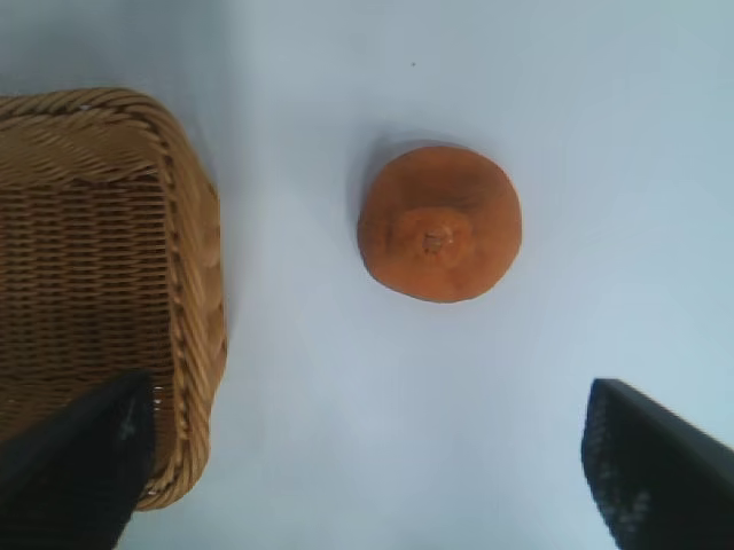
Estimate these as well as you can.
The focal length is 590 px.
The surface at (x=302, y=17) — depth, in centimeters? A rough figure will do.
31 cm

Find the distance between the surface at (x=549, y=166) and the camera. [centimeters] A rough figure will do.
31 cm

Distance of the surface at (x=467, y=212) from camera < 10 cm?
no

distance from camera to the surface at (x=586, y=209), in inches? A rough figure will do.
12 in

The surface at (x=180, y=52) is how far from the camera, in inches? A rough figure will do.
13 in

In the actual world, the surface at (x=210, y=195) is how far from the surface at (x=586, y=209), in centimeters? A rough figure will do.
20 cm

